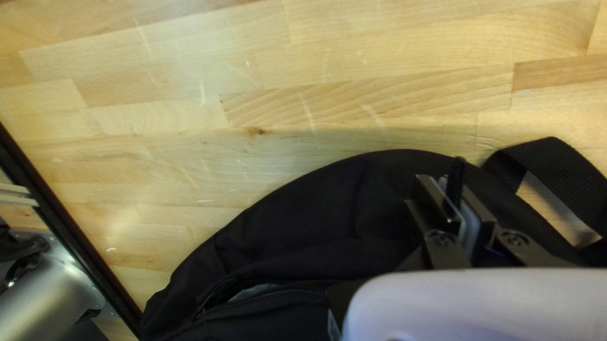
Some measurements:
Q1. depth of the spot at pixel (476, 89)
Report lengths in m.
A1. 0.20

Q2. Let me know the depth of the spot at pixel (583, 65). Report lengths in m.
A2. 0.18

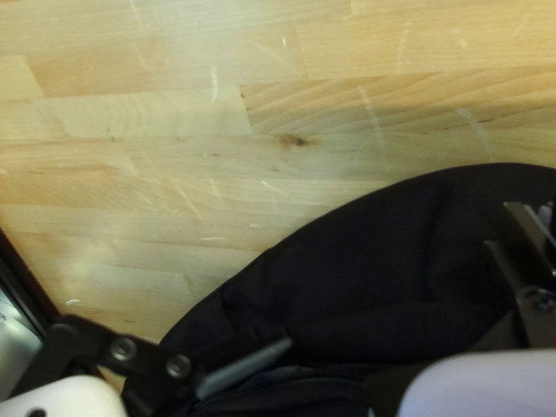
Q3. depth of the backpack @ (408, 262)
Report lengths in m.
A3. 0.23

Q4. Let me know the depth of the spot at pixel (467, 358). Report lengths in m.
A4. 0.08

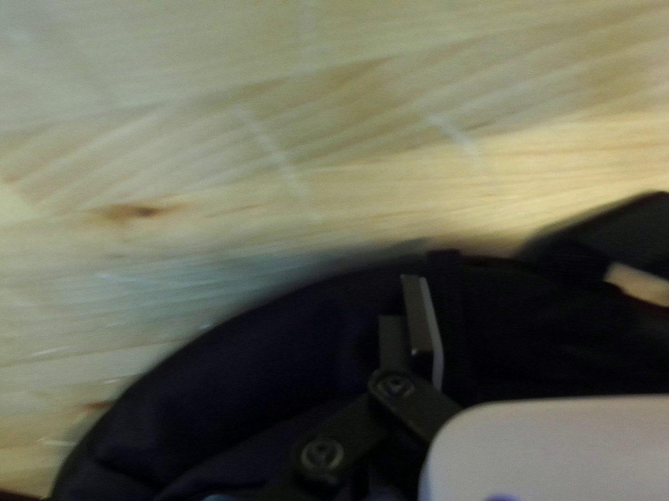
Q5. depth of the black strap @ (668, 232)
Report lengths in m.
A5. 0.15

Q6. Let me know the depth of the backpack @ (288, 343). Report lengths in m.
A6. 0.18

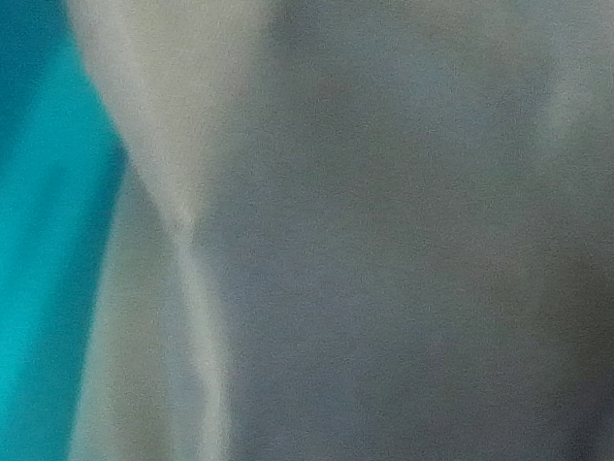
Q7. depth of the spot at pixel (567, 130)
Report lengths in m.
A7. 0.15

Q8. Let me know the depth of the spot at pixel (281, 336). Report lengths in m.
A8. 0.13

